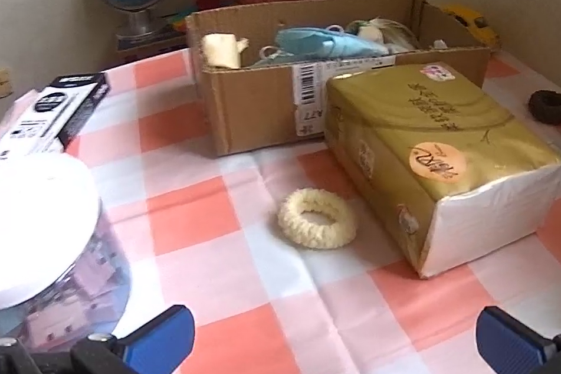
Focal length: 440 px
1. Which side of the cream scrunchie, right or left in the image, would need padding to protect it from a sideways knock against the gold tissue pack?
right
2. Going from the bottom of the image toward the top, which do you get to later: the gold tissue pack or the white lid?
the gold tissue pack
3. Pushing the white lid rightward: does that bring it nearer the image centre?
yes
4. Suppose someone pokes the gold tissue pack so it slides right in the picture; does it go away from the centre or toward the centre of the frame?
away from the centre
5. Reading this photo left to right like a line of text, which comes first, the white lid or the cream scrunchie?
the white lid
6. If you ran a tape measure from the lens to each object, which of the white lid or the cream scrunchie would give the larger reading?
the cream scrunchie
